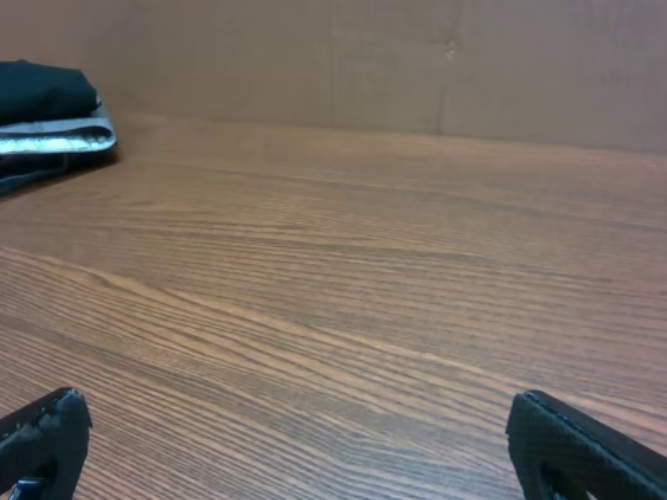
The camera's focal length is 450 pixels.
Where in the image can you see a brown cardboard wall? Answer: x=413, y=70
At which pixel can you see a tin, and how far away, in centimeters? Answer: No tin in this image
